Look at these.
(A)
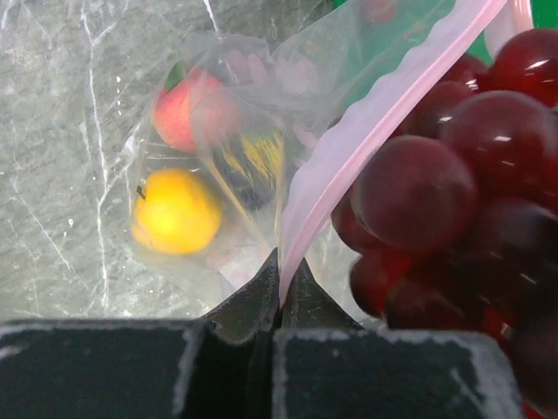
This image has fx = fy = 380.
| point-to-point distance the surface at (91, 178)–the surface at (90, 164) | 13 millimetres |
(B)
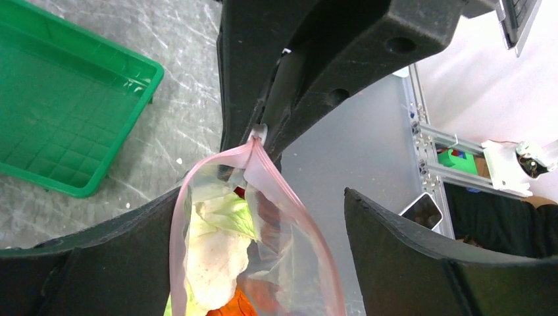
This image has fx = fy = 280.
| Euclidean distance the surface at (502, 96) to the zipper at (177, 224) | 1350 millimetres |
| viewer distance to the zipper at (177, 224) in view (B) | 131 millimetres |
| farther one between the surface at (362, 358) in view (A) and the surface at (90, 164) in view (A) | the surface at (90, 164) in view (A) |
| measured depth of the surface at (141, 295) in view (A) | 399 millimetres |
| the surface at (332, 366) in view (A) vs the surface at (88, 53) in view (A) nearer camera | the surface at (332, 366) in view (A) |
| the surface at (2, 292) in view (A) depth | 383 millimetres |
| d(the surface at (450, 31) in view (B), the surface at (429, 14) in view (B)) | 8 millimetres |
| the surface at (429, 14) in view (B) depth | 68 millimetres |
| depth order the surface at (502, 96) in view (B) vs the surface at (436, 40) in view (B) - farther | the surface at (502, 96) in view (B) |
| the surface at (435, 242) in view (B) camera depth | 80 millimetres |
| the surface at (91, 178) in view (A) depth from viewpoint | 372 millimetres |
